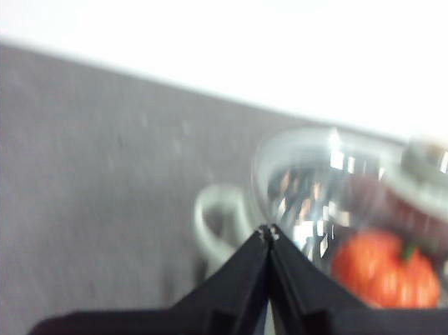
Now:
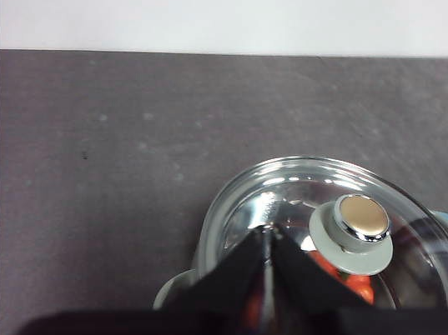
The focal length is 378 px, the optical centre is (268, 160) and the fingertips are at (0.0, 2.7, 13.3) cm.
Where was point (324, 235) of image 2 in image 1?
[399, 171]
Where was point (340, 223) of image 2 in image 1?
[420, 155]
